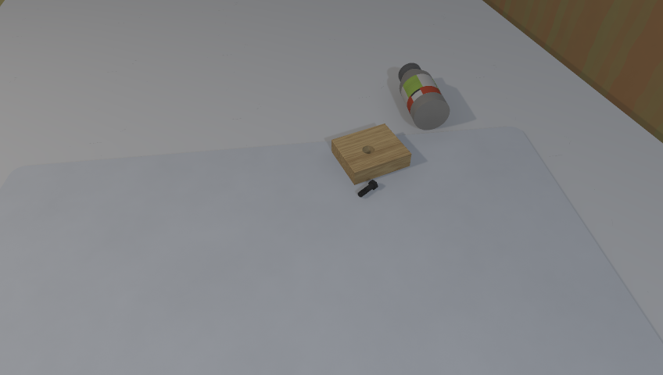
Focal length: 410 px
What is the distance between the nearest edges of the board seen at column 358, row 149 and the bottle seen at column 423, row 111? approximately 35 mm
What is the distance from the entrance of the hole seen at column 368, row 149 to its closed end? approximately 9 mm
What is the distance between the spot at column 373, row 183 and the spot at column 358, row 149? approximately 44 mm
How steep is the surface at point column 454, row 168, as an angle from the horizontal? approximately 0 degrees
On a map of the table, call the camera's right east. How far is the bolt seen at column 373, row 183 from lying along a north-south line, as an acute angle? approximately 48 degrees
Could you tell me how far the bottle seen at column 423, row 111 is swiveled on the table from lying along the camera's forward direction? approximately 7 degrees
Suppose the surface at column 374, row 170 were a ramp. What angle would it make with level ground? approximately 89 degrees
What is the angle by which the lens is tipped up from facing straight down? approximately 44 degrees
